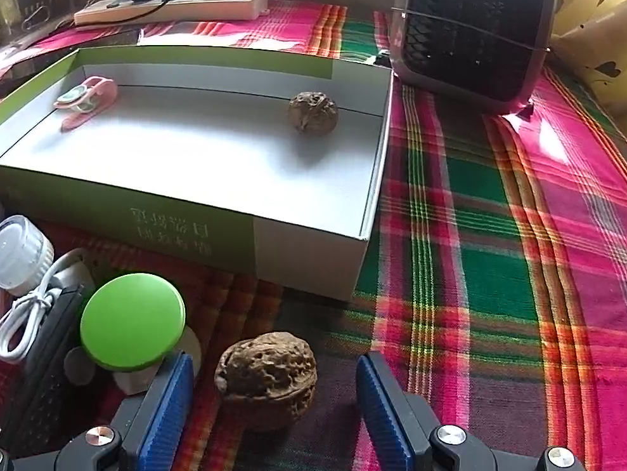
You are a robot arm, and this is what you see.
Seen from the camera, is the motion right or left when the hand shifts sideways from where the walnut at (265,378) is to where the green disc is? Left.
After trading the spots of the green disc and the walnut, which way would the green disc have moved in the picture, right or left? Right.
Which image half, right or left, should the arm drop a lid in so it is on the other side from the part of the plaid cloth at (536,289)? Left.
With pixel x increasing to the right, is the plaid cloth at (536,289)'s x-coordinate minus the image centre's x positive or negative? Positive.
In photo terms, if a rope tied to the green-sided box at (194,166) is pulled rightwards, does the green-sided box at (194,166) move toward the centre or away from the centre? Toward the centre.
